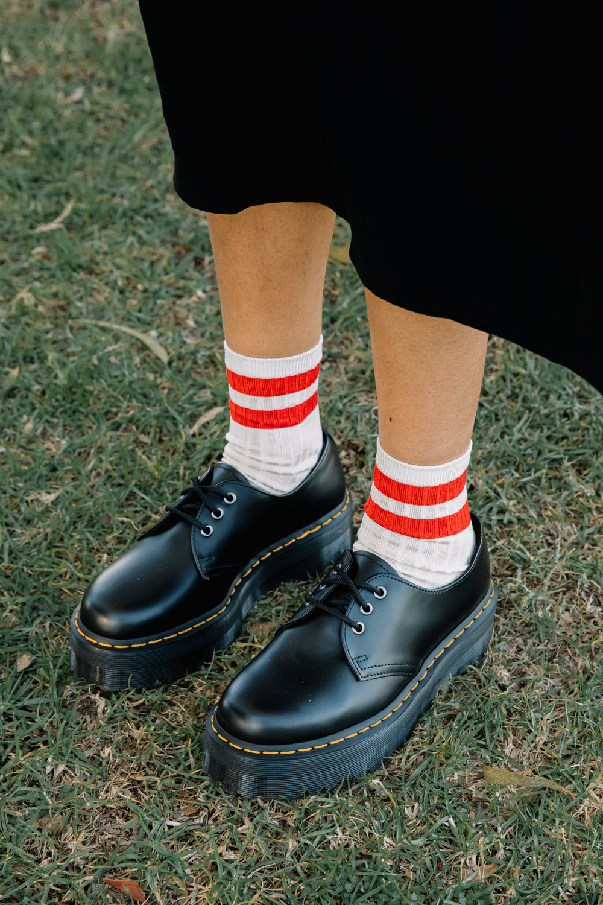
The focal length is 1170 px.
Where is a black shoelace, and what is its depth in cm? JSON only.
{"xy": [344, 598], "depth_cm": 85.0}
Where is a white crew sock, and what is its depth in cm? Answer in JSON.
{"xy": [274, 417], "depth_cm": 89.9}
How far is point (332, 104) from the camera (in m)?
0.664
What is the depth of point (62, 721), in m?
0.886
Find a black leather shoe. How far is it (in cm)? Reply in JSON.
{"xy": [345, 676], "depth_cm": 82.4}
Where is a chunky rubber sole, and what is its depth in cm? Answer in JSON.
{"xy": [350, 741], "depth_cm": 82.1}
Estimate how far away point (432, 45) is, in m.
0.626
